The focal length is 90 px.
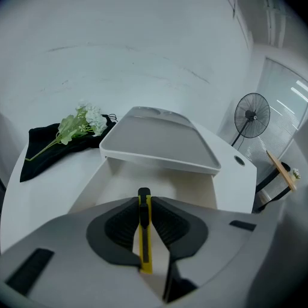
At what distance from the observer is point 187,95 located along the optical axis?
0.581 metres

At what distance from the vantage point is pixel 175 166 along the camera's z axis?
0.411 feet

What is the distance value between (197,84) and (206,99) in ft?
0.837

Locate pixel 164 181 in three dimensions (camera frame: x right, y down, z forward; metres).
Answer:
(0.021, 0.055, 0.176)

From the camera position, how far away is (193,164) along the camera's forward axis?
0.127 m

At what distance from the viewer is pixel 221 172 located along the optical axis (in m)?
0.263

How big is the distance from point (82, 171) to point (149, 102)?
1.519 ft

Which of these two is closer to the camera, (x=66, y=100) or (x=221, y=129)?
(x=66, y=100)

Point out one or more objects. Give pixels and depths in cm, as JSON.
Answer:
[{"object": "lid", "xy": [158, 141], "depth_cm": 15.7}]

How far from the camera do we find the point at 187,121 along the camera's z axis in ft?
0.914

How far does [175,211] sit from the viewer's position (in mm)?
67

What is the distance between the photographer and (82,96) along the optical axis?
0.841 feet

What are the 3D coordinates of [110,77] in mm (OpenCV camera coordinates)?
(-167, -311, 274)

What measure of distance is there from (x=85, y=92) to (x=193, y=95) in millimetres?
718

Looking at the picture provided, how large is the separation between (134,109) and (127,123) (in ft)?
0.361

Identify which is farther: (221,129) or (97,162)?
(221,129)

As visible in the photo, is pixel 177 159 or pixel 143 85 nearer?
pixel 177 159

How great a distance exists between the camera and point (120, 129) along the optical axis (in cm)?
16.8
